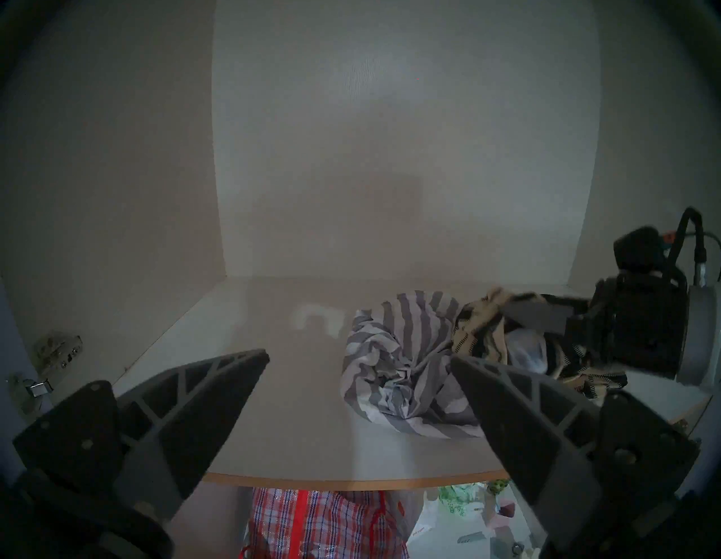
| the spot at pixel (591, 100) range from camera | 56.6 cm |
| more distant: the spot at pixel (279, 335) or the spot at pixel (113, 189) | the spot at pixel (279, 335) |
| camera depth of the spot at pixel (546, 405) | 6.9 cm |
